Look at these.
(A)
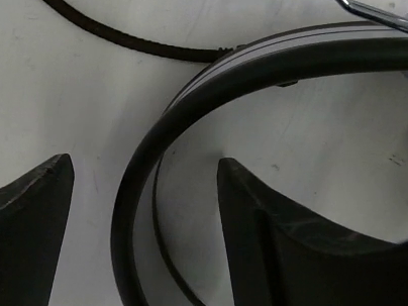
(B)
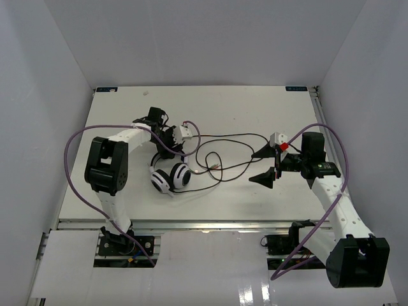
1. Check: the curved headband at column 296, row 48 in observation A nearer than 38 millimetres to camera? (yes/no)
No
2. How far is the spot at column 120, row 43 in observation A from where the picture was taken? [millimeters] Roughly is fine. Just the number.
134
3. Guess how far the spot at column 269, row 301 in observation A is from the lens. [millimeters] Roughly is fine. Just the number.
82
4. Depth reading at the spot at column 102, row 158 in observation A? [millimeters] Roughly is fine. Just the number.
154
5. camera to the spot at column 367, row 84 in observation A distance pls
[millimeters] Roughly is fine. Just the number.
144
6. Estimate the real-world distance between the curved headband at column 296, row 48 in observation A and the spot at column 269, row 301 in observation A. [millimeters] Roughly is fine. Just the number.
56
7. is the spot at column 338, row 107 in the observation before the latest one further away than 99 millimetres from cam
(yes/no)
Yes
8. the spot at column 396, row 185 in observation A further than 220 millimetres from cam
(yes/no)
No
